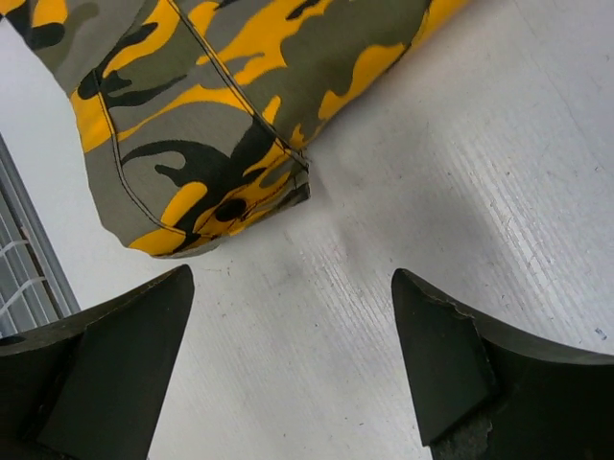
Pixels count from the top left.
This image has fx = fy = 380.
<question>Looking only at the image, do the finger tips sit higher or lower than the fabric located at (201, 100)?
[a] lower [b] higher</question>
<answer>a</answer>
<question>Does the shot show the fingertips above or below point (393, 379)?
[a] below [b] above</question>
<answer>b</answer>
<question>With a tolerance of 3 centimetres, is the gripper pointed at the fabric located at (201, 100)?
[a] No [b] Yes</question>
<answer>a</answer>
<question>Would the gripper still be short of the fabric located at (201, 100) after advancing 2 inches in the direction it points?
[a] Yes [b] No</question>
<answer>a</answer>
